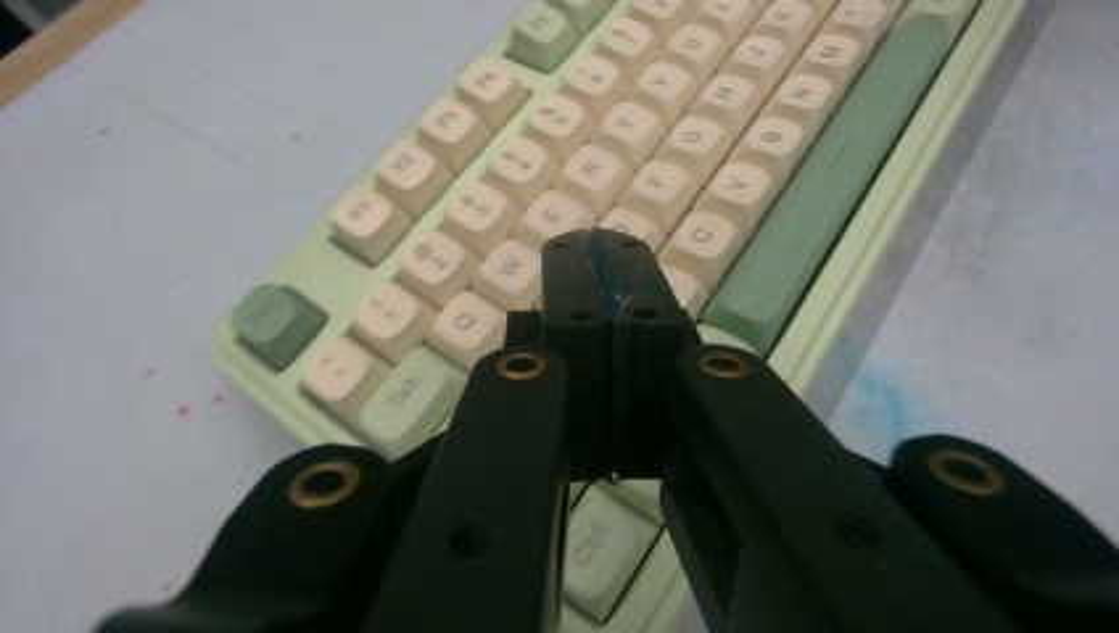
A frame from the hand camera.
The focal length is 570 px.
(1) A curtain drawn sideways across the camera's view hides the Ctrl key at pixel (278, 320) sooner than the green space bar. Was it drawn from the right or left?
Solution: Left.
(2) With x increasing rightward in the image, would sorting the list [the green space bar, the Ctrl key at pixel (278, 320)] by descending x leave it unchanged?
Solution: Yes.
